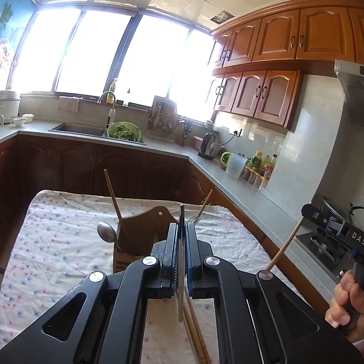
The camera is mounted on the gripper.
* **the chopstick seen at (113, 197) range from camera:** 282 millimeters
* **camera-to-spoon seen at (106, 232) distance:** 232 millimeters
* **distance between the chopstick seen at (113, 197) and the grey counter seen at (210, 174):** 880 millimeters
* **the grey counter seen at (210, 174) camera depth:** 1105 millimeters
* **farther object (the white dotted cloth seen at (56, 238) | the kettle seen at (206, 143)):** the kettle
* **the green colander seen at (124, 133) range from camera:** 1385 millimeters
* **d(the wooden utensil holder seen at (143, 227), the green colander seen at (124, 133)):** 1253 millimeters
* **estimated 3D distance, the spoon seen at (106, 232) to the kettle seen at (206, 143):** 1343 millimeters
